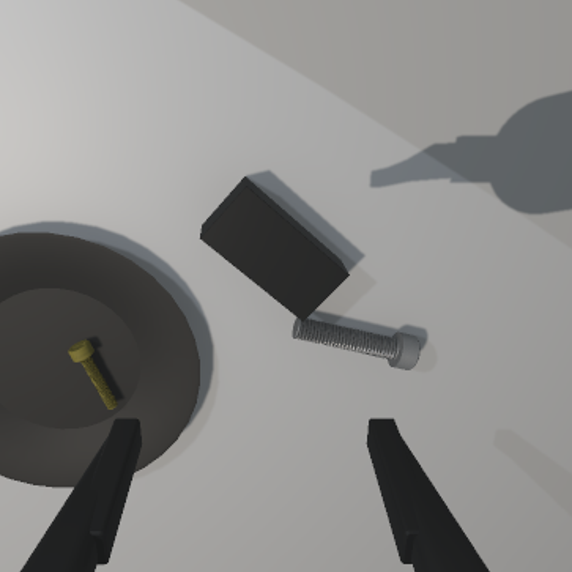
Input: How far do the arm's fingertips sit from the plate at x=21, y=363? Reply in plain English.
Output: The plate is located 0.280 meters from the end effector's fingertips.
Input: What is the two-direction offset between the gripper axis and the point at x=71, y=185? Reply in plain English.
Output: The end effector points straight at the point at x=71, y=185 after shifting 0.114 meters left and 0.020 meters up.
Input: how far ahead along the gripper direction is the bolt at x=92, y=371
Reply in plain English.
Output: Along where the gripper points, the separation between its tips and the bolt at x=92, y=371 is 0.194 meters.
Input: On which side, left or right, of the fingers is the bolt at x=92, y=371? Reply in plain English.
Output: The lateral correction needed for the bolt at x=92, y=371 is to the left.
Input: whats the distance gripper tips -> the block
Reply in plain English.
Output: The block is located 0.187 meters from the end effector's fingertips.
